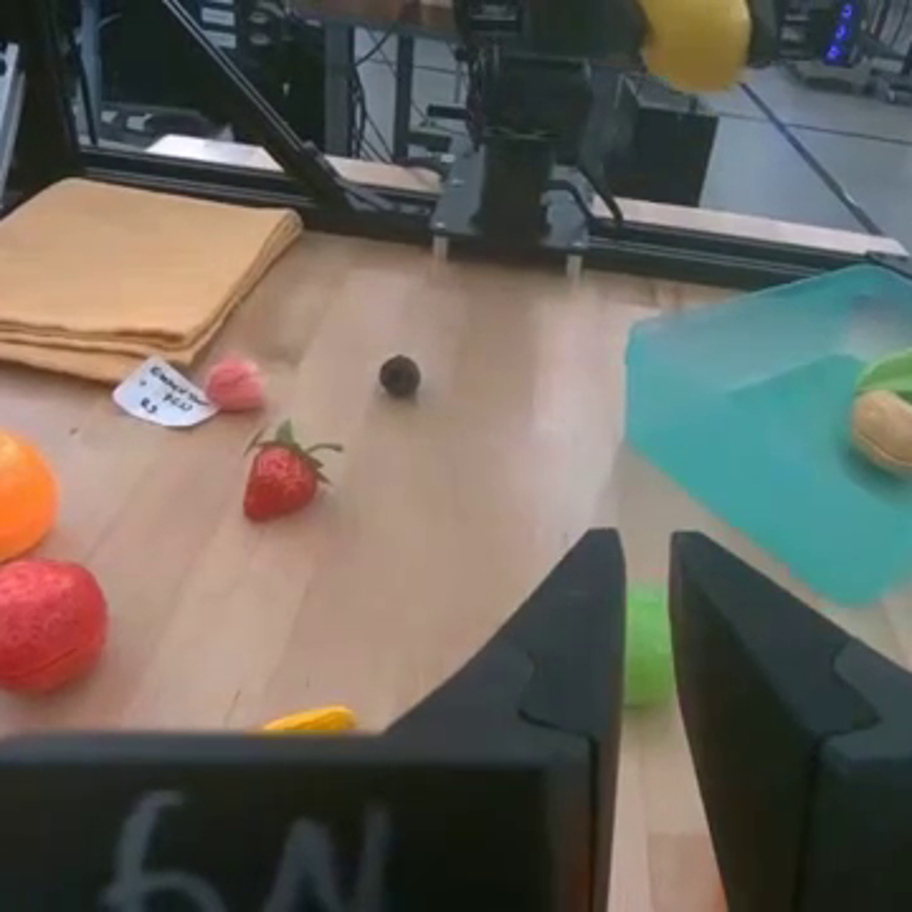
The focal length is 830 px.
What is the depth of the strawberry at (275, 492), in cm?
38.6
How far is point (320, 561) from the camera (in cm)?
37.1
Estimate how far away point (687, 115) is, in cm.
245.2
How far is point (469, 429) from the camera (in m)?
0.475
